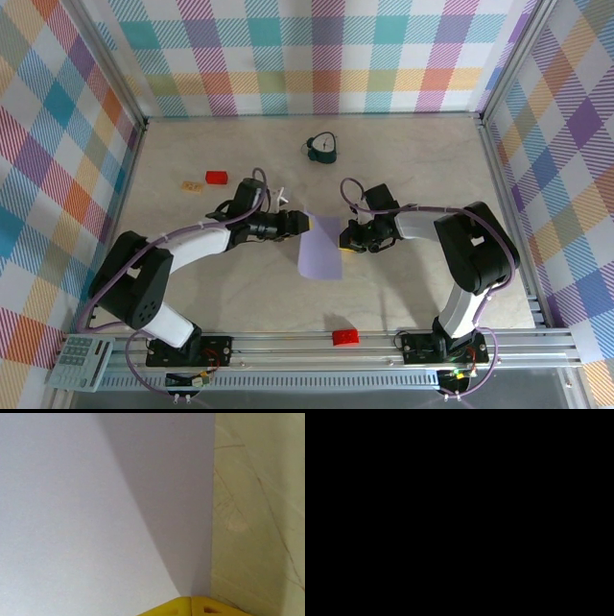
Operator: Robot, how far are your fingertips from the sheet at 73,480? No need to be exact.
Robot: Around 6 cm to the sheet at 73,480.
